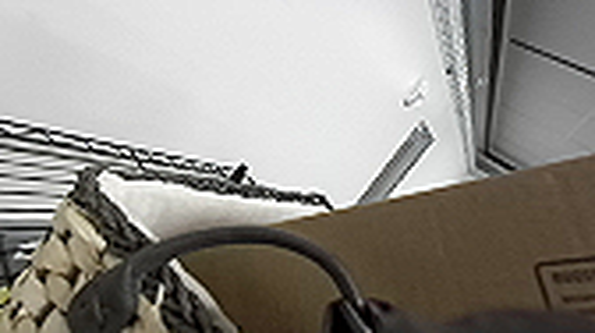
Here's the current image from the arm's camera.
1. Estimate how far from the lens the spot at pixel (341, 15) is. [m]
0.831 metres
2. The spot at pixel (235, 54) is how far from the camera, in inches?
26.8 inches
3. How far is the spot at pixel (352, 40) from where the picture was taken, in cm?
90.3 centimetres
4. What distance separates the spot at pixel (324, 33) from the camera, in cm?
81.9 centimetres
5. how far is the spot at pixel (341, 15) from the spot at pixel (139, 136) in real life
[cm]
58.7 centimetres
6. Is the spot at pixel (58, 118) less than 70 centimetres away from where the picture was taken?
yes
